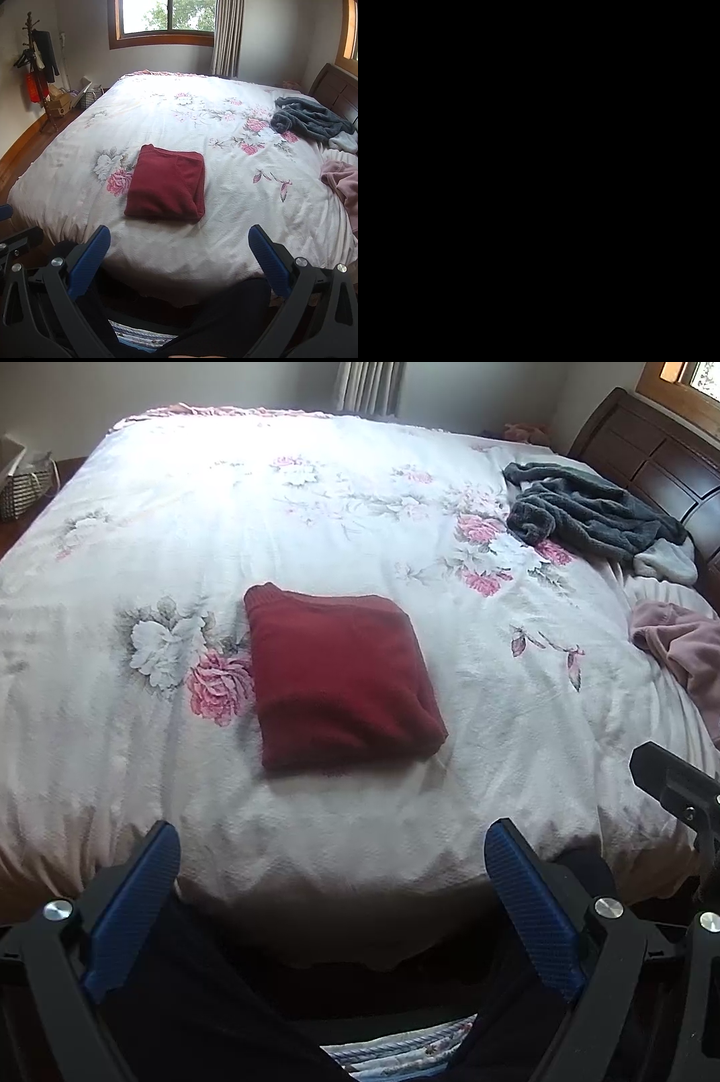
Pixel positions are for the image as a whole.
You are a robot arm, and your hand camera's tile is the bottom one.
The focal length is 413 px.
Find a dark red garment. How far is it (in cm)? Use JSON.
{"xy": [341, 679], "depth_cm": 52.3}
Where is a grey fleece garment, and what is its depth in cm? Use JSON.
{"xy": [586, 511], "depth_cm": 91.9}
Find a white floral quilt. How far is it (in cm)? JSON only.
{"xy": [197, 519], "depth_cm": 81.1}
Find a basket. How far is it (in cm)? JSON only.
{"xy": [27, 487], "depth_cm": 149.9}
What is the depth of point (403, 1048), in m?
0.327
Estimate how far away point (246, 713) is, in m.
0.518
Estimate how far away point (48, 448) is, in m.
1.589
